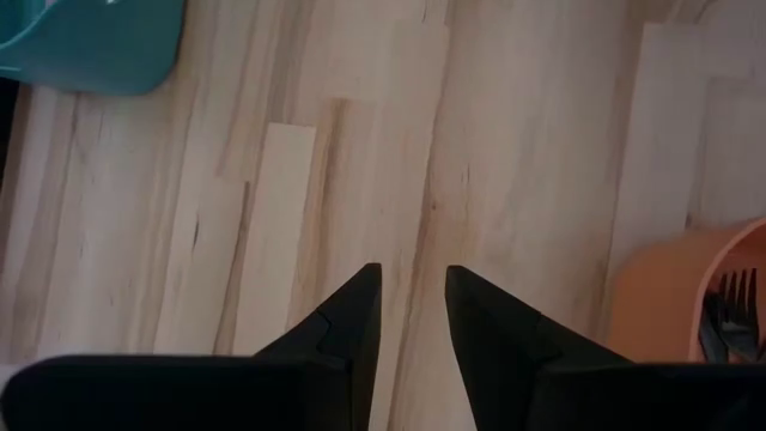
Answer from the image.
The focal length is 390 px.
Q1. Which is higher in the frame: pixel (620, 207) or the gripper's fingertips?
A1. Pixel (620, 207).

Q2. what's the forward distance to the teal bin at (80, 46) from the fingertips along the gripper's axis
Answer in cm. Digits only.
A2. 16.9

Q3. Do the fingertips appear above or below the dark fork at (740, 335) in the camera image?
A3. Above.

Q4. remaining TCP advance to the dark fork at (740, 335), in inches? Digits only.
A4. 4.6

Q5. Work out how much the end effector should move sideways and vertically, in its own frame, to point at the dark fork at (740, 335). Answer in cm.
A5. 22.3 to the right and 10.3 down

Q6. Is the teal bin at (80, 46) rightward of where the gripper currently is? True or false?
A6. False.

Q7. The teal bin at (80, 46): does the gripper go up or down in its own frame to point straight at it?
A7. up

